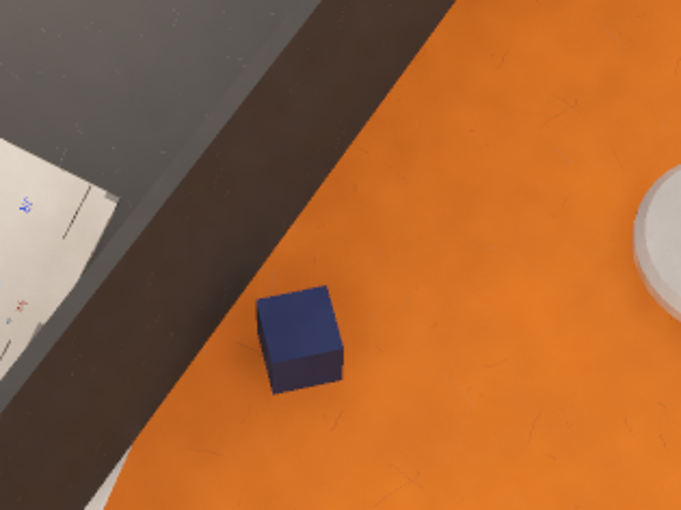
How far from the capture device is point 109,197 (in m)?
0.91

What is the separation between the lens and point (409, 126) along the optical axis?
1007 millimetres

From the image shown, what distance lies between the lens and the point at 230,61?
1023mm

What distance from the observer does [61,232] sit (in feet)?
2.96

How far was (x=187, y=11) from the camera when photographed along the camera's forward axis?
104.0cm

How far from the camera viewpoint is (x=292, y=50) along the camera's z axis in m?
0.83

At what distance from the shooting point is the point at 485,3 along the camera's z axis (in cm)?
105.1
